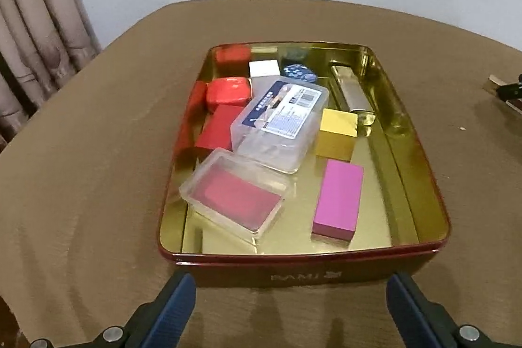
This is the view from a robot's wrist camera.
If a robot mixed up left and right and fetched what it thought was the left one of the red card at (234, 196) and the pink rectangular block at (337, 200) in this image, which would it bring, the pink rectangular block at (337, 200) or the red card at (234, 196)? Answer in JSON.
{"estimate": "the pink rectangular block"}
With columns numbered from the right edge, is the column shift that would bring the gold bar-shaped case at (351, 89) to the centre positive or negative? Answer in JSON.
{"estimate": "positive"}
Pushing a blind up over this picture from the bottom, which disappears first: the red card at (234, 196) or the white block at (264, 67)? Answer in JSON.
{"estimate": "the red card"}
